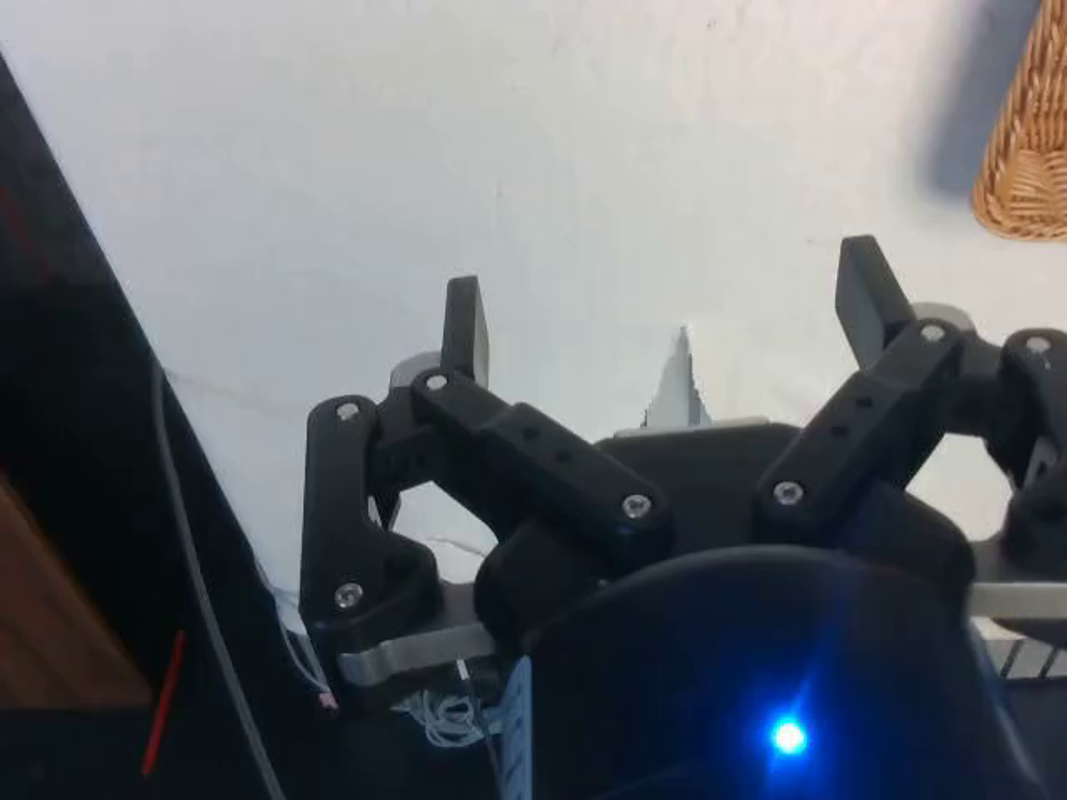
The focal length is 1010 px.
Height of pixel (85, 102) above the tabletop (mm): 0
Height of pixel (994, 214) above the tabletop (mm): 52
